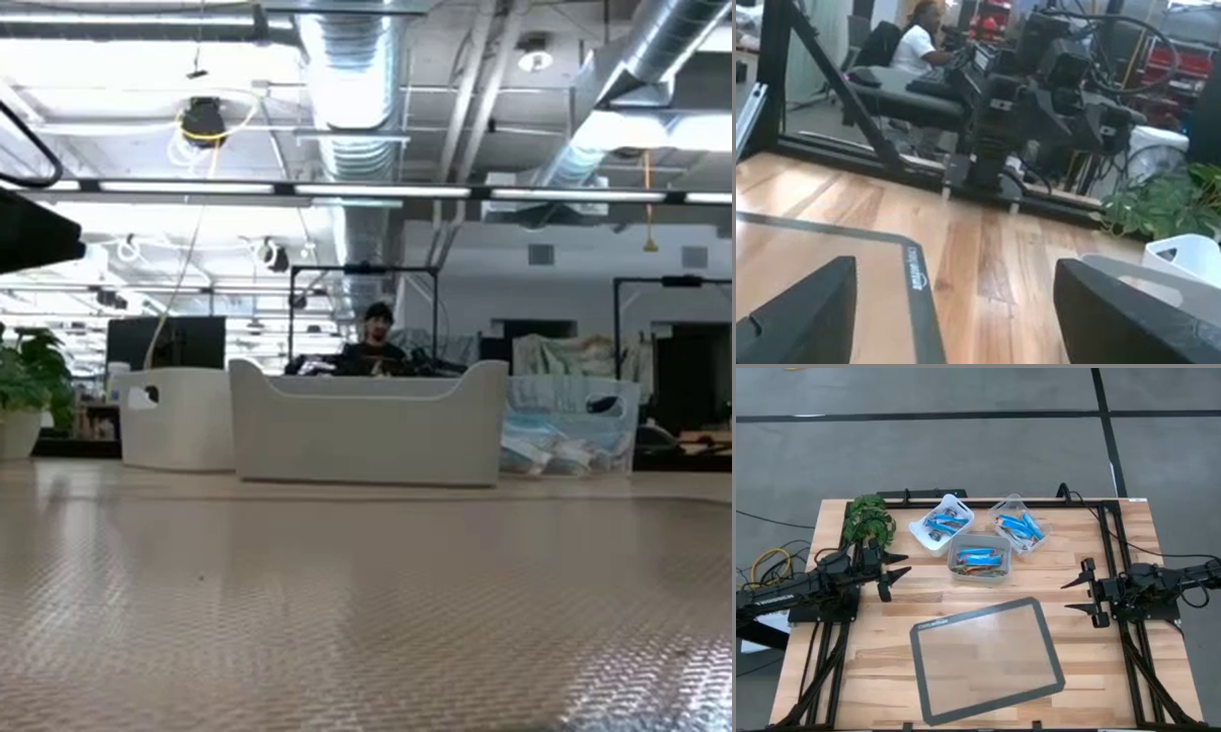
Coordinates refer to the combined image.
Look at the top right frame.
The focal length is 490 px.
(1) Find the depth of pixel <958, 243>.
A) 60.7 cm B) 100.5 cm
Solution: A
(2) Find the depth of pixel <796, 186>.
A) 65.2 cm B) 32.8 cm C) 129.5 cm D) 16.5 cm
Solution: A
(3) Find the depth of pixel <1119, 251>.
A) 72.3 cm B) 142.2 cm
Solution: A
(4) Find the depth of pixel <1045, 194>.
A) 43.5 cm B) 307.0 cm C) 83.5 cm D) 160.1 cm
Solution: C
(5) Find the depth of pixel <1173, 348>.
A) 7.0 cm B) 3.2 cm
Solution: A
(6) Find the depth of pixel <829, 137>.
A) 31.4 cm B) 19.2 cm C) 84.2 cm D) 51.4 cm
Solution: C
